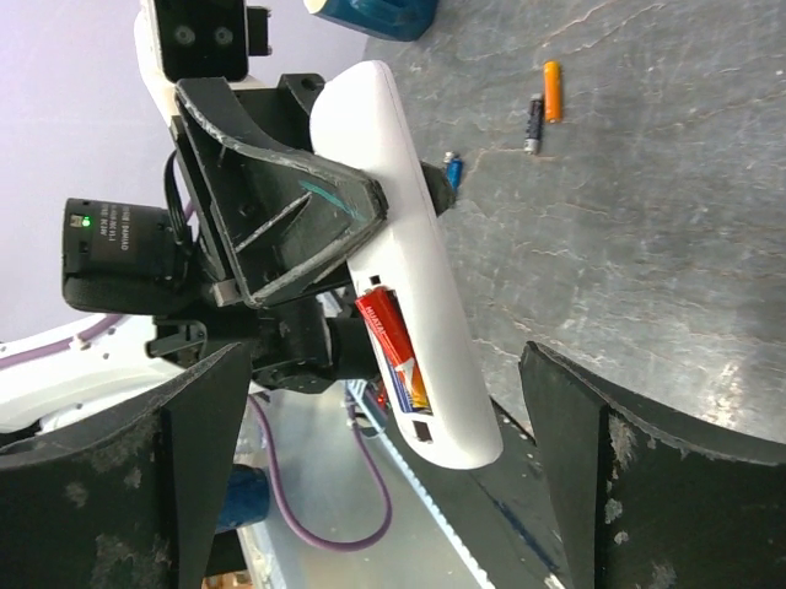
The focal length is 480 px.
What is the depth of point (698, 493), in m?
0.065
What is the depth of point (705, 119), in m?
0.258
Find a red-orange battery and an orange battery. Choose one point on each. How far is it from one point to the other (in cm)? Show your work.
Red-orange battery: pixel (381, 313), depth ≈ 16.0 cm
Orange battery: pixel (553, 97), depth ≈ 33.6 cm
Gap in the image plane ≈ 18.7 cm
Depth gap = 33.6 - 16.0 = 17.6 cm
Straight-line distance = √(gap in the image plane² + depth gap²) = √(18.7² + 17.6²) = 25.7 cm
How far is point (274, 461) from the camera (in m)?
0.416
